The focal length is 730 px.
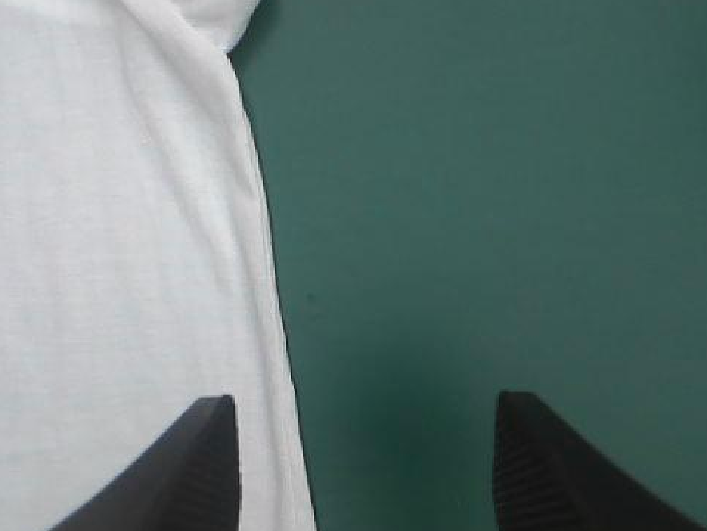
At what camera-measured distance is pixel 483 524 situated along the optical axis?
303 mm

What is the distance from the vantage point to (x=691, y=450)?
0.994 feet

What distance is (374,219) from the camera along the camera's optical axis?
32.5 centimetres

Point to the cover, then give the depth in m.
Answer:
[101, 275], 0.324 m

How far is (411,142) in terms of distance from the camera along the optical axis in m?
0.329

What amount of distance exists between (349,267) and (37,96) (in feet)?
0.545

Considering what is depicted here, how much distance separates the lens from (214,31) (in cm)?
32.1

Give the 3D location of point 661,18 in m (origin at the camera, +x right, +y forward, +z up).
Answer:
(0.140, 0.332, 0.112)

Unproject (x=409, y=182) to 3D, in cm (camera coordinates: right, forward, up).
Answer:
(2.5, 32.6, 3.7)

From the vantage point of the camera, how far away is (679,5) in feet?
1.092

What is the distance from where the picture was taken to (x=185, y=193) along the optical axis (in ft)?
1.079

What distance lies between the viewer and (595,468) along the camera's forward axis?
93 mm

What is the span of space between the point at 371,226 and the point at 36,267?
15.0cm

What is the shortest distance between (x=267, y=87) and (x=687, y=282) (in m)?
0.204

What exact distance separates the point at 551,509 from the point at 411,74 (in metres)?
0.269
